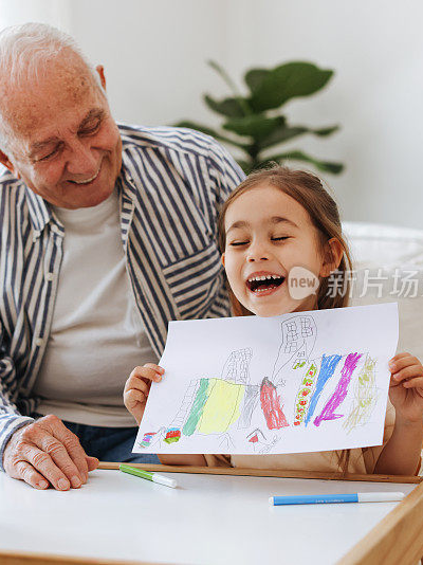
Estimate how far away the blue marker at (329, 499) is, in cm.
85.1
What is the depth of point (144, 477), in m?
1.015
